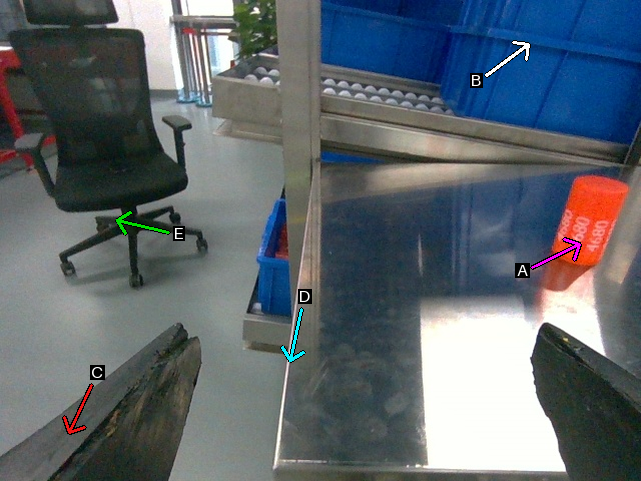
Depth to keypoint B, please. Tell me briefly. I'd say 70.6 cm.
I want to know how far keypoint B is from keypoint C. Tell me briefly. Roughly 84.8 cm in a straight line.
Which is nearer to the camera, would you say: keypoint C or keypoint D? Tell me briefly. Keypoint C is closest.
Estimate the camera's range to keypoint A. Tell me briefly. Close to 41.9 cm.
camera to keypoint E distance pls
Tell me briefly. Roughly 204.5 cm.
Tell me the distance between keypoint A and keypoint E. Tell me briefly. It comes to 211.6 cm.
